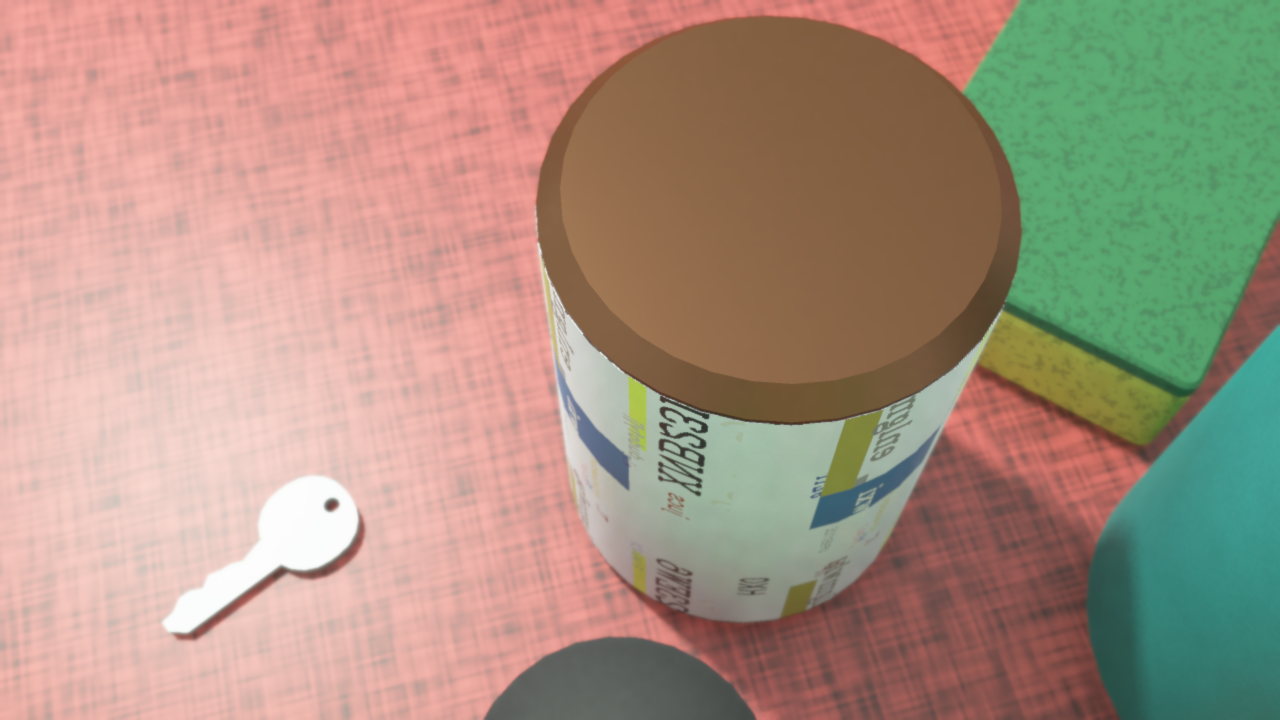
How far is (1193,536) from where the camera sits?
0.223 metres

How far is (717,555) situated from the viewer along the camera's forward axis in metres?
0.235

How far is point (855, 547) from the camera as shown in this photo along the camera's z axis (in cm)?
24.6

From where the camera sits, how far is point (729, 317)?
0.606ft

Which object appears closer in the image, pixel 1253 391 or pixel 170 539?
pixel 1253 391

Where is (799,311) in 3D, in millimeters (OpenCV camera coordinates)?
(23, -7, 185)

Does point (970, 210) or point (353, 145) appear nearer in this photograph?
point (970, 210)

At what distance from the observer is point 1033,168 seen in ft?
0.955

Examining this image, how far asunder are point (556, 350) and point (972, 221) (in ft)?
0.229

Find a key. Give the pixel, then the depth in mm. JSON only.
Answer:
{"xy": [282, 544], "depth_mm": 281}

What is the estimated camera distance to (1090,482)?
0.291 metres

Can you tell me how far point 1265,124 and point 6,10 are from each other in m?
0.324

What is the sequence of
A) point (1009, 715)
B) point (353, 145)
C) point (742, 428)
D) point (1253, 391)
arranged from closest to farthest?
1. point (742, 428)
2. point (1253, 391)
3. point (1009, 715)
4. point (353, 145)

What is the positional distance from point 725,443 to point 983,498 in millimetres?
119

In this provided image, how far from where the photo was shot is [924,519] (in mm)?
287

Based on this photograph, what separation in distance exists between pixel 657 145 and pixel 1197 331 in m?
0.139

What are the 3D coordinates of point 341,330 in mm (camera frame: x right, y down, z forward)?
(-71, -7, 309)

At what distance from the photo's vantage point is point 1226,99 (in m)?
0.300
